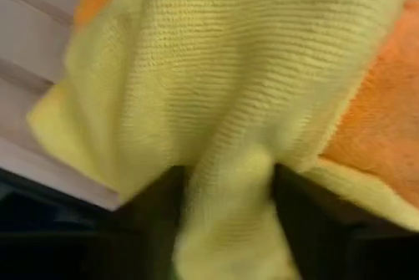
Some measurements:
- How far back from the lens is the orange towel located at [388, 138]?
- around 0.105 meters
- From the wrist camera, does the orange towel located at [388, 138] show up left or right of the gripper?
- right
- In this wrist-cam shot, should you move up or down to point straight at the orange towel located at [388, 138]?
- up
